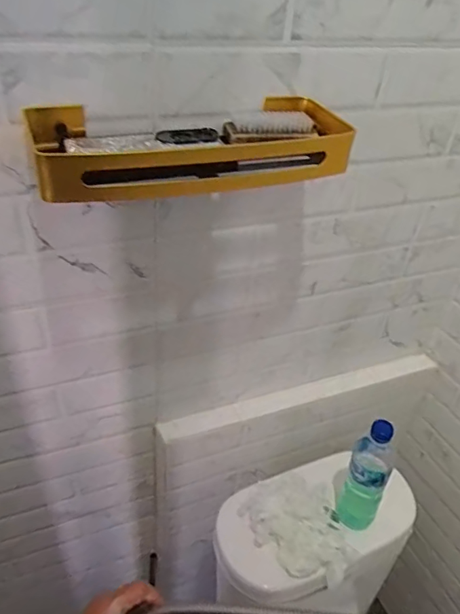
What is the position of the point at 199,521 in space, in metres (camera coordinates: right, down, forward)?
(-0.065, 0.452, 1.036)

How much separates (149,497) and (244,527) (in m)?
0.257

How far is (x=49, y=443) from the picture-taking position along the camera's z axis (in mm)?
790

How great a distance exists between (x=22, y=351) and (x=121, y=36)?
1.339 ft

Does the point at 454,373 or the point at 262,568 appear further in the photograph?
the point at 454,373

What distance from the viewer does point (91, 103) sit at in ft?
1.659

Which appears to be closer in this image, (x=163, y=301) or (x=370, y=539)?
(x=163, y=301)

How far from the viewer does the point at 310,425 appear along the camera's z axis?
3.218ft

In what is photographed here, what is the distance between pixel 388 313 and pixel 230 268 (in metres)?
0.368

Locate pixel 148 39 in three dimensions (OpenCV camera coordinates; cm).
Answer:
(-8.1, -26.6, 48.9)

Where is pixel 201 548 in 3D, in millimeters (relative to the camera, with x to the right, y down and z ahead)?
(-66, 567, 1156)

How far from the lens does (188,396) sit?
0.857 metres

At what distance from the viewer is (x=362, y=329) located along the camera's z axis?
92.8 centimetres

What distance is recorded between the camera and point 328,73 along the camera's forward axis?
586mm

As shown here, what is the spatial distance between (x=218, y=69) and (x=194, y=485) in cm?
71.6

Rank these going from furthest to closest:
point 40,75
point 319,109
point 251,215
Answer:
point 251,215
point 319,109
point 40,75

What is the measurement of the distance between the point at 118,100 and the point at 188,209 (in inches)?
6.11

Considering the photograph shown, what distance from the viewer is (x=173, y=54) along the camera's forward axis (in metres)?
0.506

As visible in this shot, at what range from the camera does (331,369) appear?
3.147 feet

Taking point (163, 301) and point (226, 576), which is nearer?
point (163, 301)

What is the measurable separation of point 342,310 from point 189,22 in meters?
0.533

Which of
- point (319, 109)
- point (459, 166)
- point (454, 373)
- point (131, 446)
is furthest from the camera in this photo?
point (454, 373)

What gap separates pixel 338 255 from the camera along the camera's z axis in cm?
78.2
